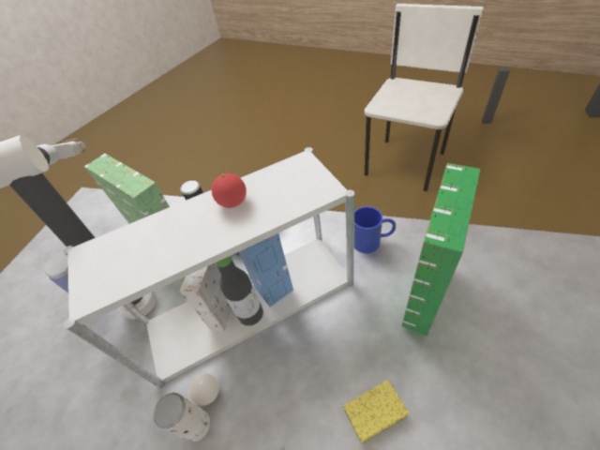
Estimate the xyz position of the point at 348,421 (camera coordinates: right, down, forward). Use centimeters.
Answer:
(8.9, 36.3, 61.0)

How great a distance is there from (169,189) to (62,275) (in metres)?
1.628

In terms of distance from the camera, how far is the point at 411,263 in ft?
2.666

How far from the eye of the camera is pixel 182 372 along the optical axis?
703 mm

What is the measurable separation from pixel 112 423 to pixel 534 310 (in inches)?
35.32

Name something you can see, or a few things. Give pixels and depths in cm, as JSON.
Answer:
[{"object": "can", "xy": [181, 417], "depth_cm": 52.8}, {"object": "ball", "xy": [203, 389], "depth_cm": 62.5}, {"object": "box", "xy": [442, 247], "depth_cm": 48.1}]

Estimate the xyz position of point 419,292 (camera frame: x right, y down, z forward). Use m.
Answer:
(0.213, 0.120, 0.589)

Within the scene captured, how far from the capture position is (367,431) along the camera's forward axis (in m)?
0.575

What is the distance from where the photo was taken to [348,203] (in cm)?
58.1

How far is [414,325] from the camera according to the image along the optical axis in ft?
2.249

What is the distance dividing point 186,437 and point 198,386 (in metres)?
0.081

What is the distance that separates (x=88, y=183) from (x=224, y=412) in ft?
7.898

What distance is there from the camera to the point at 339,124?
8.440ft

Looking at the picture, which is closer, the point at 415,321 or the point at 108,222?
the point at 415,321

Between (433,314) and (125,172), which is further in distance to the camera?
(125,172)

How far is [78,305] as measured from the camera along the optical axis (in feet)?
1.597

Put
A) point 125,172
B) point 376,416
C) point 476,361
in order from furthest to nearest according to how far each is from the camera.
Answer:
point 125,172 > point 476,361 > point 376,416

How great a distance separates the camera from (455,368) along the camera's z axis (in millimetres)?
646
